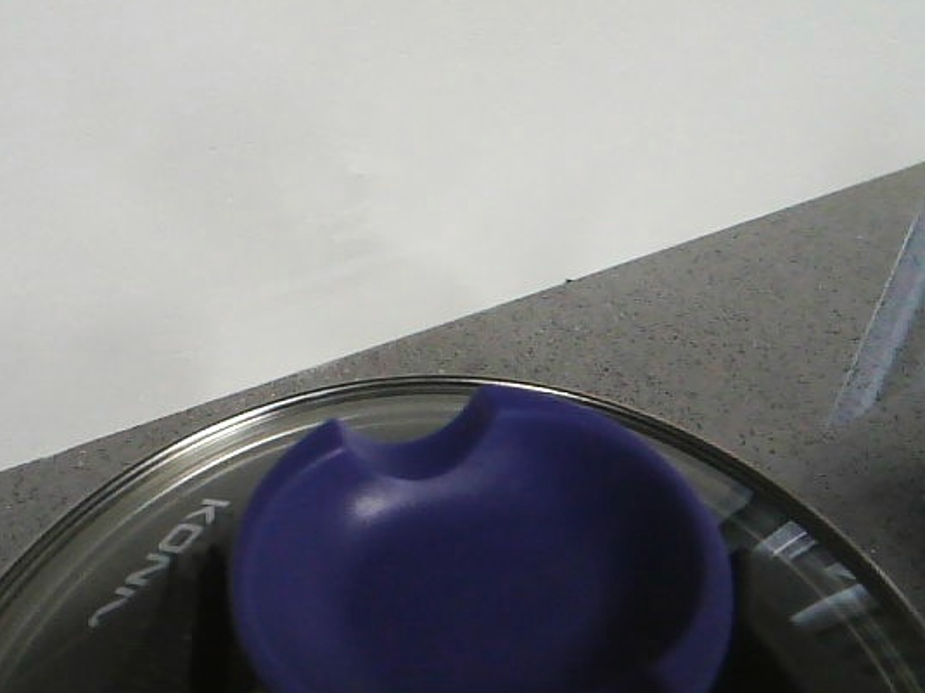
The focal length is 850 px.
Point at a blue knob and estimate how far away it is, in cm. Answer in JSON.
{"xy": [483, 603], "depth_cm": 11.2}
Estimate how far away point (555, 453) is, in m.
0.125
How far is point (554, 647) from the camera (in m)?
0.107
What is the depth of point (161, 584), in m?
0.115
